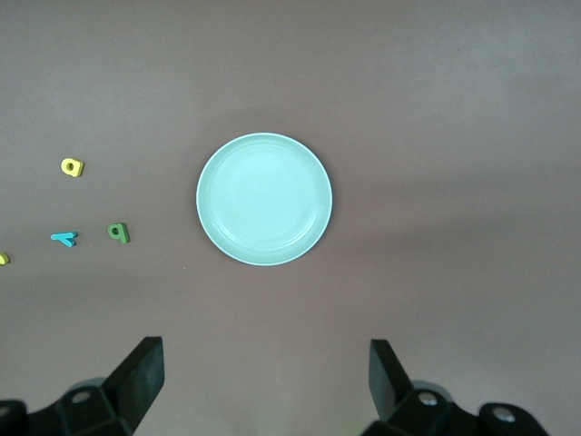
**Depth reading at pixel (169, 35)?**
The camera is 47.9 cm from pixel (169, 35).

**depth of pixel (364, 143)**
Estimated at 52.3 cm.

**How far is pixel (343, 216) from me, looking through this camera?**
I'd estimate 54.9 cm.

**How far would I have to move to get from pixel (364, 143) to pixel (169, 35) in a straight line?**
About 31.3 cm apart.

**Could you estimate how far pixel (465, 58) is from the camera?**
49.8 cm, roughly.

**At what distance from the camera does pixel (212, 285) appear?**
Looks like 57.2 cm.

